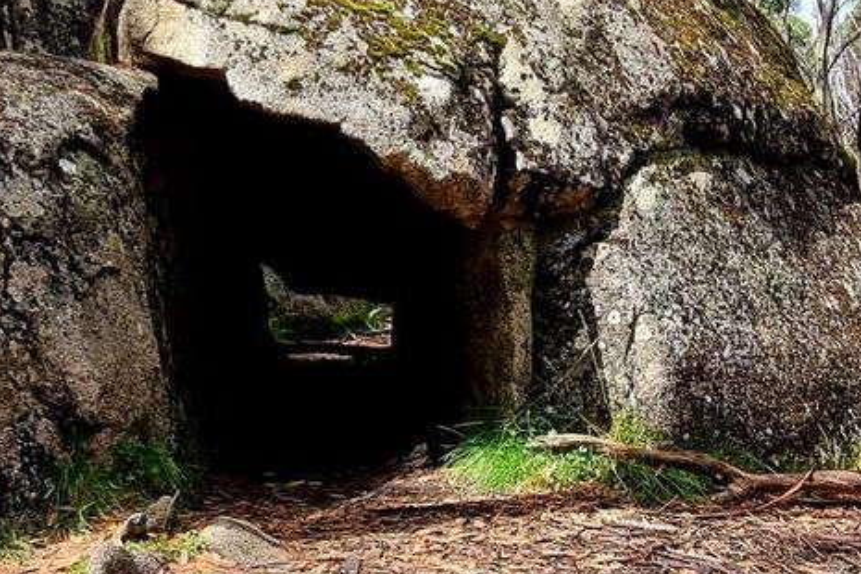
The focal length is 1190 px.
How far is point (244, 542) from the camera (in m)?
4.21
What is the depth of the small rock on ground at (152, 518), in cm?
426.6
